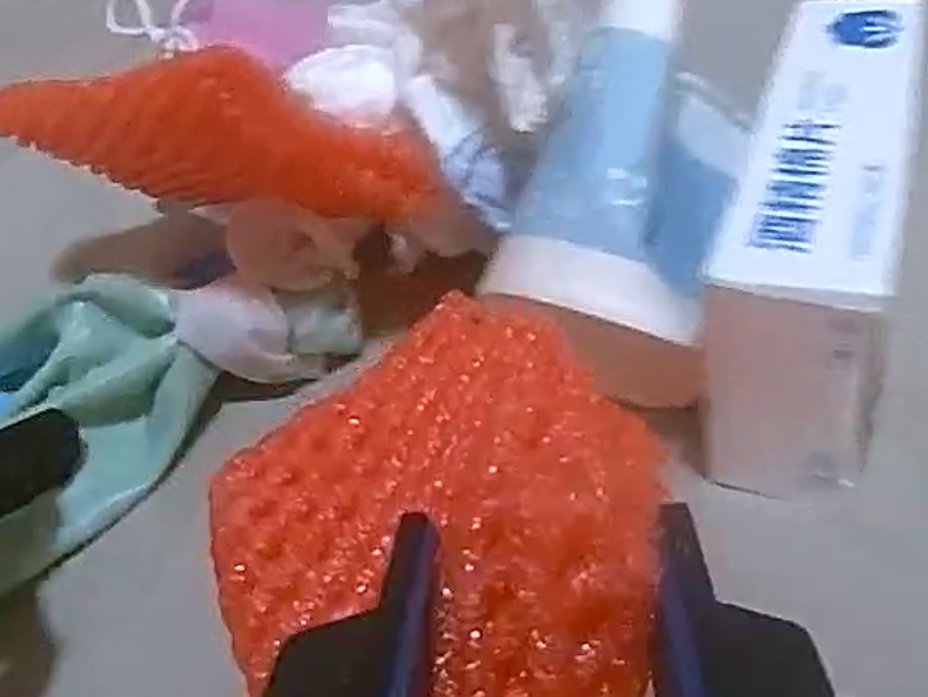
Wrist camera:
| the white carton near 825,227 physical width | 3 cm |
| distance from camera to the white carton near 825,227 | 17 cm |
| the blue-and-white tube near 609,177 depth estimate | 19 cm |
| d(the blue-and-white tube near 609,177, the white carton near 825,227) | 4 cm |
